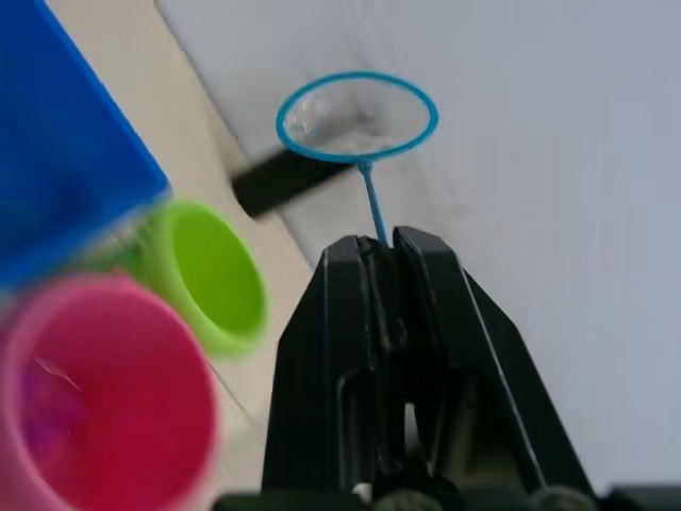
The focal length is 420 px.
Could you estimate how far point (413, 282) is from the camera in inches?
2.74

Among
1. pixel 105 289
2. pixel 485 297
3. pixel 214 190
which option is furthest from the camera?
pixel 214 190

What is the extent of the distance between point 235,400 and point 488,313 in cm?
42.0

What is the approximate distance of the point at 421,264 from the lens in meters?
0.07

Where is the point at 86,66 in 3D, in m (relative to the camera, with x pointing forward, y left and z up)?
(0.306, 0.189, 0.138)

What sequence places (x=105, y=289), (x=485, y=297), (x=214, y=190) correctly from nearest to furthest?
(x=485, y=297), (x=105, y=289), (x=214, y=190)

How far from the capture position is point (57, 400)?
0.24 metres

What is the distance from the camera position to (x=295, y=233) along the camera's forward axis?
704 mm

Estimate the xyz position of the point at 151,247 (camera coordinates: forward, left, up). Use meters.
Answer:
(0.284, 0.129, 0.003)

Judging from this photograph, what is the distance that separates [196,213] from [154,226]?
3.6 centimetres

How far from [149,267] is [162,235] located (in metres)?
0.02

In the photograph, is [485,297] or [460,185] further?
[460,185]

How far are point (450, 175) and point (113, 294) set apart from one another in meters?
0.52

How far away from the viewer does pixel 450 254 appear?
0.241 feet

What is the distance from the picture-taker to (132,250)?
0.29 m

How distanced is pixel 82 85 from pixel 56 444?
0.804 feet

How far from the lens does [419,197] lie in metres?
0.65

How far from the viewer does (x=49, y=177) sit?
1.019ft

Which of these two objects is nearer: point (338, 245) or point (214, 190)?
point (338, 245)

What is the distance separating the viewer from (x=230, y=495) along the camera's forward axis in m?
0.05

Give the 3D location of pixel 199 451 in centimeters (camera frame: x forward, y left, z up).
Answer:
(24.0, 8.2, -11.6)

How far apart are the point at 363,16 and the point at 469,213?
0.33 metres
